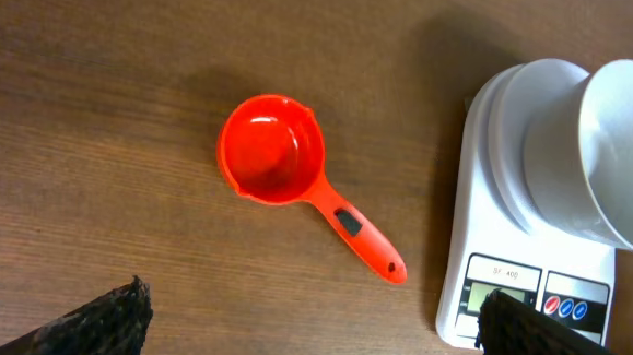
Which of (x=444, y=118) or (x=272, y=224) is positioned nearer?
(x=272, y=224)

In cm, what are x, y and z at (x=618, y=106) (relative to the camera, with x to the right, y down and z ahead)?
(21.5, -5.1, 24.8)

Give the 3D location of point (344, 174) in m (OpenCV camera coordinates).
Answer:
(0.019, -0.002, 0.238)

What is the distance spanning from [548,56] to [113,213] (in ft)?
1.24

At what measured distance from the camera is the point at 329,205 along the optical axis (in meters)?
0.21

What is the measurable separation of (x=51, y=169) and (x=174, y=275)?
0.08 meters

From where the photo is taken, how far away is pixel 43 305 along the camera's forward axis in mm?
173

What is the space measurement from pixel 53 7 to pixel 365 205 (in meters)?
0.21

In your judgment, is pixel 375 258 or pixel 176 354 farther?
pixel 375 258

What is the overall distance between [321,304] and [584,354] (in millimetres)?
169

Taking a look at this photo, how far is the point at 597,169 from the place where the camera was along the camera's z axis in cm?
26.4

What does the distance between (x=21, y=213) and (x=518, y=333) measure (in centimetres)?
21.6

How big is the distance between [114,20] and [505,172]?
25.9cm

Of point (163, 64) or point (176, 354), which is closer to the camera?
point (176, 354)

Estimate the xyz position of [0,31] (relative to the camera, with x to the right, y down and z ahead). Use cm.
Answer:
(-16.3, -7.6, 18.5)

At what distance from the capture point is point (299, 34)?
0.798 ft

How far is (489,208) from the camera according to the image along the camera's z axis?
0.24 m

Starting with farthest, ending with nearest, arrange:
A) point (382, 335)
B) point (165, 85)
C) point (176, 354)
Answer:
point (382, 335), point (165, 85), point (176, 354)

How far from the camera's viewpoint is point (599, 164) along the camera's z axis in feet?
0.87

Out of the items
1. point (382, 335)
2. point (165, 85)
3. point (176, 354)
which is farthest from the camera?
point (382, 335)

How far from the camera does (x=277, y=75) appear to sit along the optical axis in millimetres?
233

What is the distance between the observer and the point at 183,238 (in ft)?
0.65

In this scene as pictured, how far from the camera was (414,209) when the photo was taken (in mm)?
252
